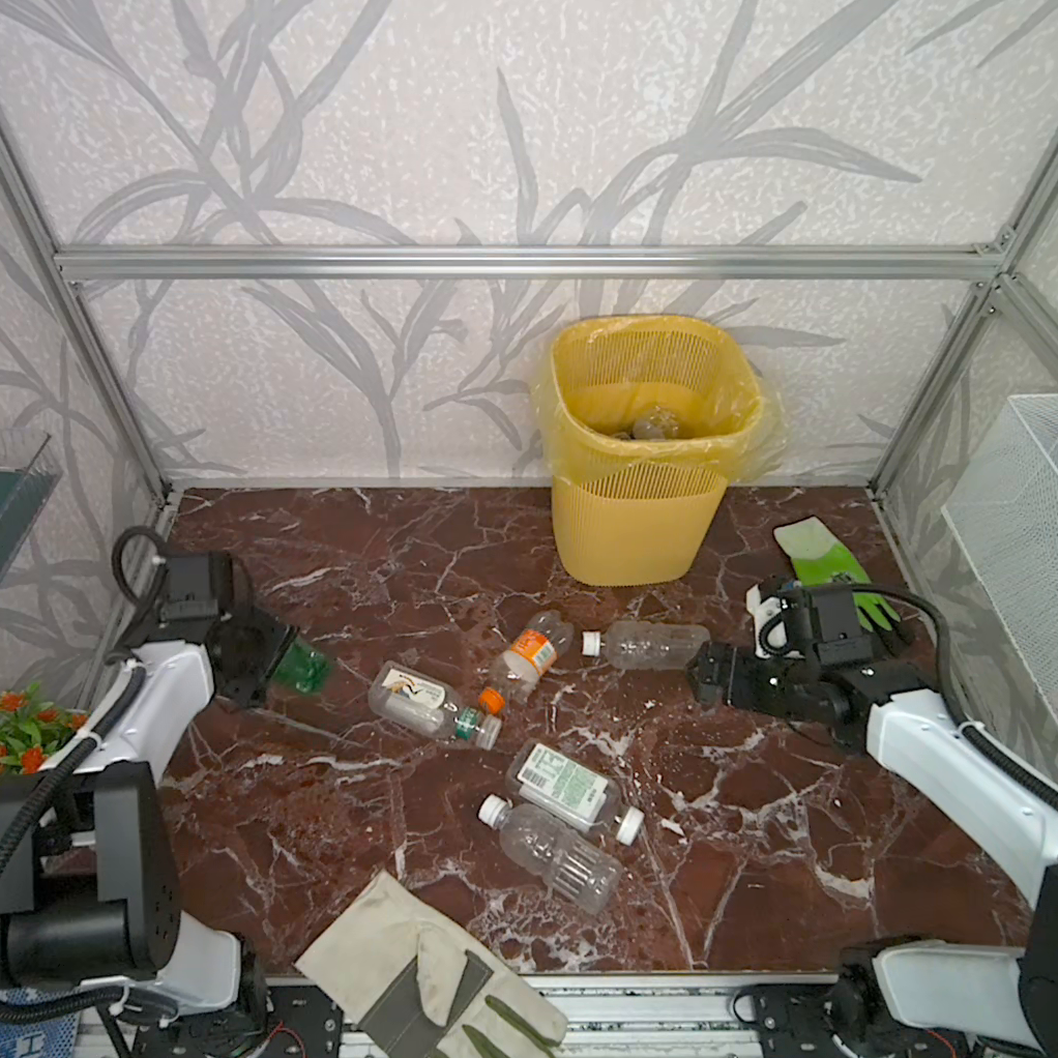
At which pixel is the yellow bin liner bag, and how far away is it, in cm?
(613, 389), 109.7 cm
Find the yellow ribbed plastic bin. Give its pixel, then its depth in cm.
(654, 421), 108.1 cm
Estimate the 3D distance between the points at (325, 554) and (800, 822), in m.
0.736
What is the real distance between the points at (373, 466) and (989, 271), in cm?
90.5
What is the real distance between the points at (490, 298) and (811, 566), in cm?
60.6
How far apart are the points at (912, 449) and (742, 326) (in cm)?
36.6
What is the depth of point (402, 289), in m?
1.025
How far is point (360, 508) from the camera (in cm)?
121.8
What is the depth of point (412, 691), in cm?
93.2
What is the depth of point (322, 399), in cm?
116.5
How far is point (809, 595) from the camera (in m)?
0.699
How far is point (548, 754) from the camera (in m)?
0.900
